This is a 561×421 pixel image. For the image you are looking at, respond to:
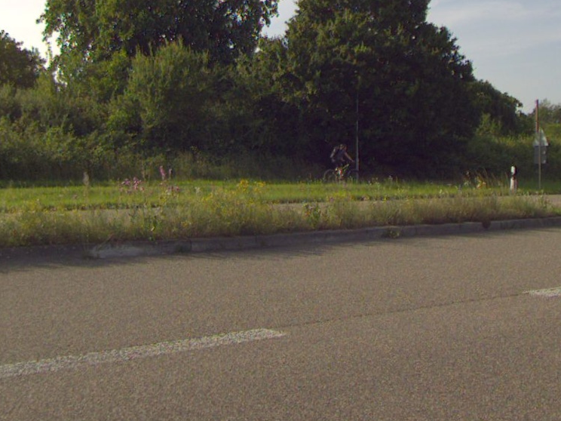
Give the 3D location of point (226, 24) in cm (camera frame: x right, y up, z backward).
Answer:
(-342, 1127, -4603)

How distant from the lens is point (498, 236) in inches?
444

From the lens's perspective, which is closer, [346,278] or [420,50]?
[346,278]

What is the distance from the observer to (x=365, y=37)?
34316 millimetres

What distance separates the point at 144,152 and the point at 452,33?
1664cm

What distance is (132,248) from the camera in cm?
904

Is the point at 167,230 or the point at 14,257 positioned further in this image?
the point at 167,230

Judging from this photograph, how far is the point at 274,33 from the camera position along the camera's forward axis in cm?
3362

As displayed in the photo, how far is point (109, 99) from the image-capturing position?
35.2m

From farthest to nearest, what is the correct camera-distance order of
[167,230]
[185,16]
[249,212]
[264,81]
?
[185,16]
[264,81]
[249,212]
[167,230]

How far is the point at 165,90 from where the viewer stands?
34.7 meters

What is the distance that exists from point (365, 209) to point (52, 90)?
86.2 ft

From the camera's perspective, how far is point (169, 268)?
795cm

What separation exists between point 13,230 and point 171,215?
2042 millimetres

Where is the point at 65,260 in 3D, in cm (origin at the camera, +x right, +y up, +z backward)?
(-242, -55, -826)

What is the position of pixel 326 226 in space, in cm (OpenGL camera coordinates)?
(65, -21, -1102)

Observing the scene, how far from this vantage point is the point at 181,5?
4517 centimetres

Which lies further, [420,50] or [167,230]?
[420,50]

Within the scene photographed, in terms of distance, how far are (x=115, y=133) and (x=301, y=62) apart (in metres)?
8.98

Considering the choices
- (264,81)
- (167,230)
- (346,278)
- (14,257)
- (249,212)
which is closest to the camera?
(346,278)

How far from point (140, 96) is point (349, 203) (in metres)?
23.0

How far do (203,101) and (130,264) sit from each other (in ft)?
94.5

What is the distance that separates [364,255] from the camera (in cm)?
915
